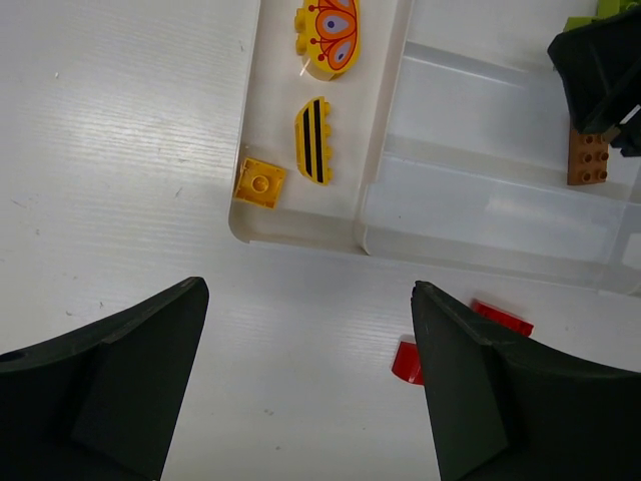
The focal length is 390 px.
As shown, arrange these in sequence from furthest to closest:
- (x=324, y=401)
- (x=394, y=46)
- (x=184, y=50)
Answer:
(x=324, y=401)
(x=394, y=46)
(x=184, y=50)

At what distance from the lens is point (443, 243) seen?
1.154 ft

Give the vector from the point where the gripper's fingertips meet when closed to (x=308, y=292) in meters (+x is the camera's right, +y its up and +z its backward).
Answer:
(-0.004, -0.025, -0.194)

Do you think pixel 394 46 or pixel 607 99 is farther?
pixel 394 46

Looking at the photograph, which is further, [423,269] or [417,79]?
[423,269]

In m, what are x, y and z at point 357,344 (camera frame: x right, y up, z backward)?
(0.034, -0.092, -0.362)

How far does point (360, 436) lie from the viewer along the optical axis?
0.385 m

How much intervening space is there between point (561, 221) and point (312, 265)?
23.7 cm

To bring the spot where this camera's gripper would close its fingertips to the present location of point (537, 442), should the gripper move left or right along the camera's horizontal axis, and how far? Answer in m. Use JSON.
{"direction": "right", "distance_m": 0.041}

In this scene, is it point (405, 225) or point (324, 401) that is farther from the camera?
point (324, 401)

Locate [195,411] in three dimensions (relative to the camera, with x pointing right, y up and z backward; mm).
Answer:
(-112, -150, -351)

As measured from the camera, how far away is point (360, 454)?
389 millimetres

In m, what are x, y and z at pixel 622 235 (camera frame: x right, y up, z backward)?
(0.295, 0.008, -0.380)

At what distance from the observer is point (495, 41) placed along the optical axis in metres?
0.320

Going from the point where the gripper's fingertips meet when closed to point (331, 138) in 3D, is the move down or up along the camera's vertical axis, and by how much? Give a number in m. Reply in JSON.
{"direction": "up", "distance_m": 0.101}

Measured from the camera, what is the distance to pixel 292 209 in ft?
1.064

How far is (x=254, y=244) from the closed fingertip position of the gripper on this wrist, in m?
0.143

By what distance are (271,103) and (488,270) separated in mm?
243

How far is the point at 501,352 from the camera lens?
0.079 meters

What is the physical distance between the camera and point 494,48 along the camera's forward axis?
1.054ft

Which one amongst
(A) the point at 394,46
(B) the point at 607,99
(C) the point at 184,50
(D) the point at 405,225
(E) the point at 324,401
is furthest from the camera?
(E) the point at 324,401

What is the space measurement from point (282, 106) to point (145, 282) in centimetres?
17.9

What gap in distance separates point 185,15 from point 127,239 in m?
0.173

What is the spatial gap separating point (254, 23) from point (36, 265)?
24.9cm

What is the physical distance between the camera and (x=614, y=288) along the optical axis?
393mm

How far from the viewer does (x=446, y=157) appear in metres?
0.335

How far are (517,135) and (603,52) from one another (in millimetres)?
124
